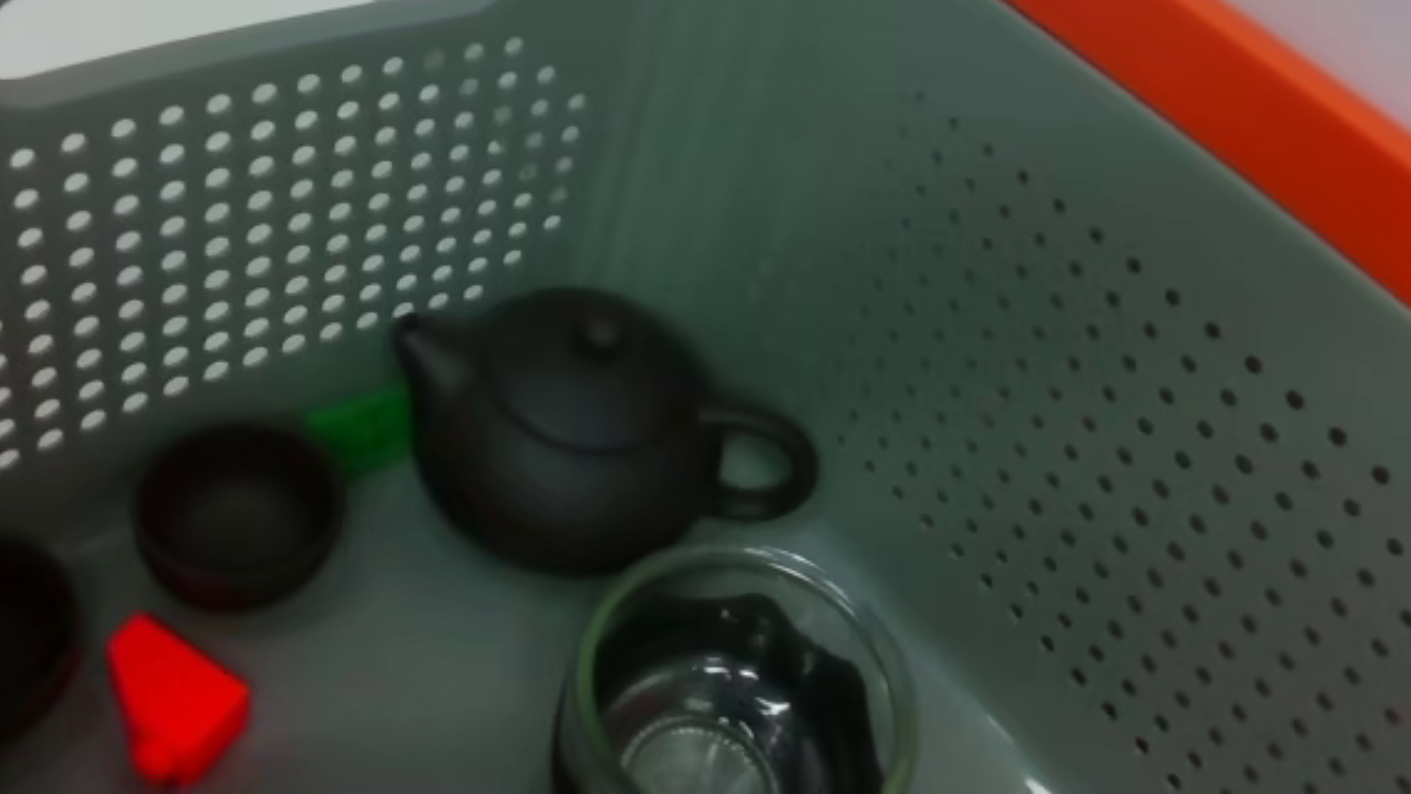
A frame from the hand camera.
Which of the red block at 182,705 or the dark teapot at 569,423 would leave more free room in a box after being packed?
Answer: the red block
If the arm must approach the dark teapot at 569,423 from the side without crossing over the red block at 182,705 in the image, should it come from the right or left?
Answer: right
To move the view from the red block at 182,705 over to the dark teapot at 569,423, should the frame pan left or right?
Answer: right
